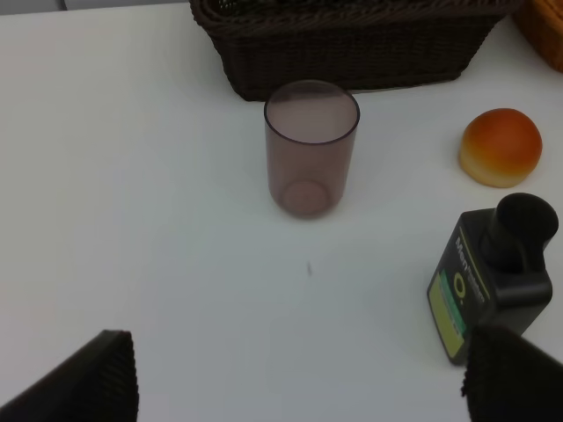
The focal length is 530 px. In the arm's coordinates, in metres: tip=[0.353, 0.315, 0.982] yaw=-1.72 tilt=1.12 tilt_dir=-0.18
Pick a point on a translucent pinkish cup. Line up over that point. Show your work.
Translucent pinkish cup: at (312, 145)
Spot straight below the gripper: below the picture
Offset right in the picture ≈ 0.023 m
Offset up in the picture ≈ 0.207 m
Picture right, in the arm's axes = (cos(yaw), sin(yaw)) = (cos(-1.72), sin(-1.72)) = (-0.149, -0.989)
Picture up, in the arm's axes = (-sin(yaw), cos(yaw)) = (0.989, -0.149)
Move = offset right × picture right + offset up × picture up = 0.023 × (-0.149, -0.989) + 0.207 × (0.989, -0.149) = (0.201, -0.054) m
Target = tip + move = (0.353, 0.315) + (0.201, -0.054) = (0.554, 0.261) m
Distance to move = √(0.201² + (-0.054)²) = 0.208 m
Lined up before the move (within 0.02 m)? 0.208 ≥ 0.02, so no
